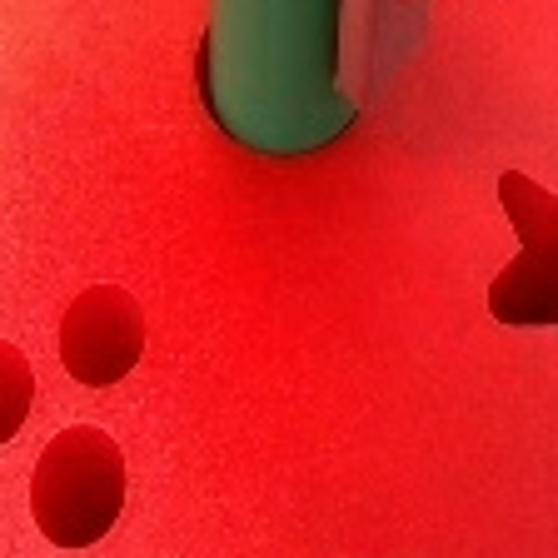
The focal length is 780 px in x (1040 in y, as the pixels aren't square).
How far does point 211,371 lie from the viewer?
135 mm

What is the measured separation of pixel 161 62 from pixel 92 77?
0.014 metres

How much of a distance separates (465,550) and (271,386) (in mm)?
36

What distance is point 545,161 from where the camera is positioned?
15.6cm

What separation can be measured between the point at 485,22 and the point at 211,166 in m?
0.068

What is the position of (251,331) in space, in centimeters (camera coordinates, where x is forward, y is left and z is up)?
(13.9, 0.5, -0.7)

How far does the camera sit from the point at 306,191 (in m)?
0.150

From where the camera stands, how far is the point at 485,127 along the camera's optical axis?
158 mm

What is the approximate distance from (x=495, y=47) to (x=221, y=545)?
0.098 meters

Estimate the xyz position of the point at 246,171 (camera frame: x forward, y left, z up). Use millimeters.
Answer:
(150, 6, 16)

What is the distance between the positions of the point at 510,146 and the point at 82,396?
0.090 meters

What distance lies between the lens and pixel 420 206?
15.0cm

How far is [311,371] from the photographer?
13.7cm

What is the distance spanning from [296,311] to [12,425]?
0.055 meters

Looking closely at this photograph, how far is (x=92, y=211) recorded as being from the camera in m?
0.143

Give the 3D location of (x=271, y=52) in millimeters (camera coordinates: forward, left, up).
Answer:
(136, 1, 30)

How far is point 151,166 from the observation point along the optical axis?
148 mm

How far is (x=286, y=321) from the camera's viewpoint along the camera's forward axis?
0.140 metres
